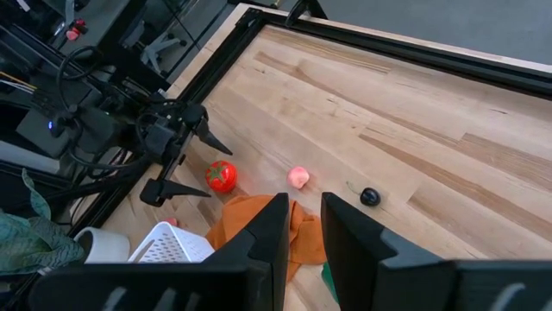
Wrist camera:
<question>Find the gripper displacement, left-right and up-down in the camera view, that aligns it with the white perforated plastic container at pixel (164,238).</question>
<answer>Left by 19.0 centimetres, down by 21.2 centimetres.</answer>
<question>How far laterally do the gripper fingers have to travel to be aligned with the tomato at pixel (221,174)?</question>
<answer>Left by 11.3 centimetres.</answer>
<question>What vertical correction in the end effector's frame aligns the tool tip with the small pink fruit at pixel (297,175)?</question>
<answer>Down by 11.9 centimetres.</answer>
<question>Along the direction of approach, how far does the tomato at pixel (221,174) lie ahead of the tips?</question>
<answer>Roughly 33.5 centimetres.</answer>
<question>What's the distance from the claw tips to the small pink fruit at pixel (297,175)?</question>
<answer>Roughly 30.9 centimetres.</answer>
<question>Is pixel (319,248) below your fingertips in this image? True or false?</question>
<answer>True.</answer>
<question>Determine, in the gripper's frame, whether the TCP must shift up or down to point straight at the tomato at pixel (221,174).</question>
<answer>Down.</answer>
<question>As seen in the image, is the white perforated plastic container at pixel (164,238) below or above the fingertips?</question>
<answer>Below.</answer>
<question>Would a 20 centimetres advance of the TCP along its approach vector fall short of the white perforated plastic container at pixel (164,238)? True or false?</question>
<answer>True.</answer>
